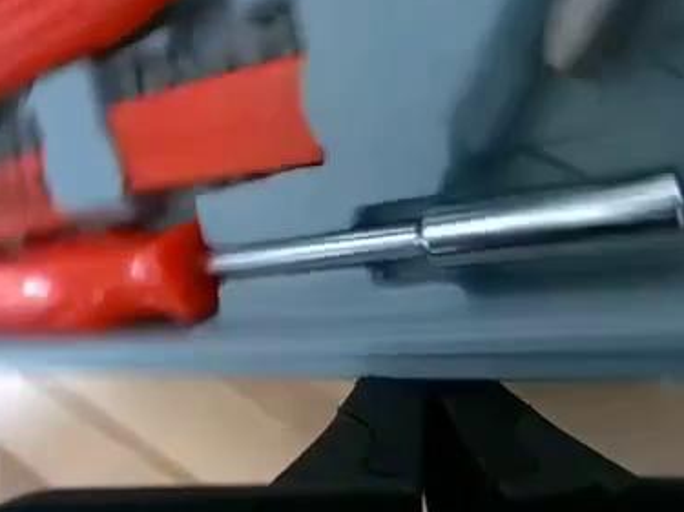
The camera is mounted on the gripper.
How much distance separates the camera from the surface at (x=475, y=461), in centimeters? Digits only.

6.5

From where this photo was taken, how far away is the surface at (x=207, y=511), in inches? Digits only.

1.4

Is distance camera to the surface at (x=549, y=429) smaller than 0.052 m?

no

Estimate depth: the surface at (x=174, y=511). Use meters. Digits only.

0.035

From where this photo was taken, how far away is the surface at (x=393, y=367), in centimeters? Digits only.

9.2

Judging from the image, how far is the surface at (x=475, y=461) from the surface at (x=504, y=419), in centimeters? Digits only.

0.8

